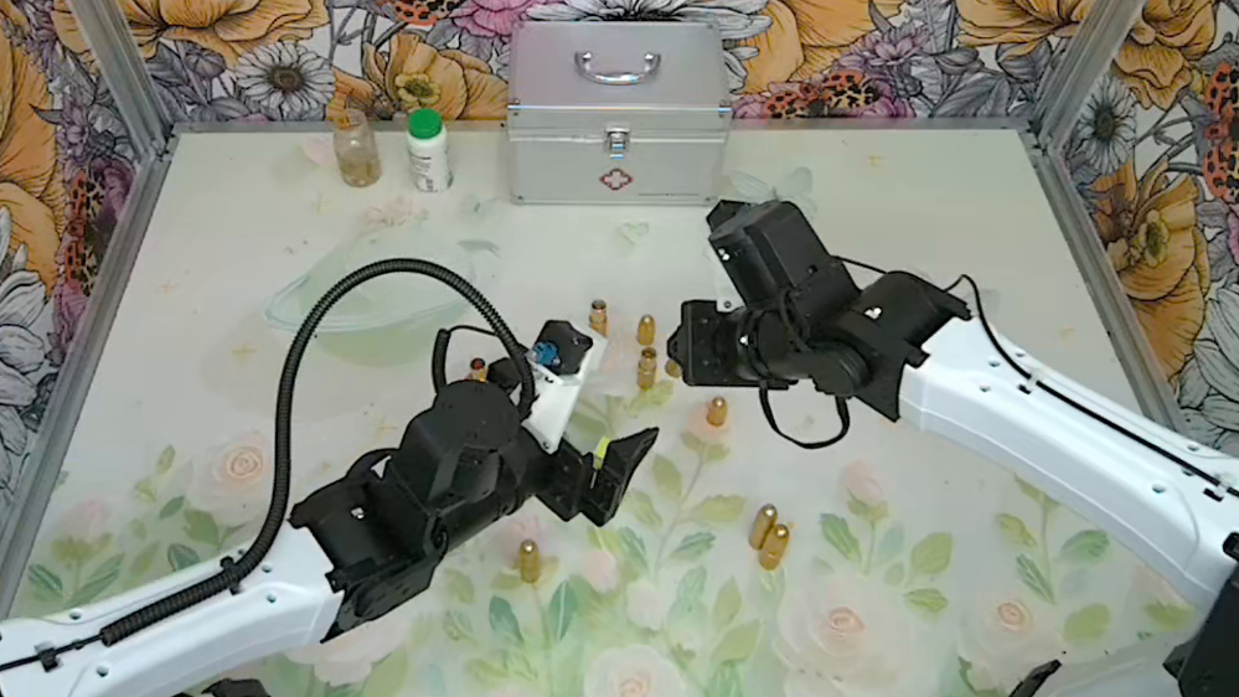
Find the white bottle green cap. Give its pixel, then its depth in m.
(427, 135), 1.113 m
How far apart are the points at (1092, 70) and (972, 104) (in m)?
0.146
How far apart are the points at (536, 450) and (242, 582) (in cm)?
22.7
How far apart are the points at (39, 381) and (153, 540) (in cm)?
25.7
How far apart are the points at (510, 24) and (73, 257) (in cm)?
57.6
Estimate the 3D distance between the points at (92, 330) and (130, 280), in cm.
7.4
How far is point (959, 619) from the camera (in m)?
0.844
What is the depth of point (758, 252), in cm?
63.4
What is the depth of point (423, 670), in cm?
81.6
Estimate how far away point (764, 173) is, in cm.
119.7
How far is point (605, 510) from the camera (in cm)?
70.2
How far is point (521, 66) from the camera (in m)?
1.093
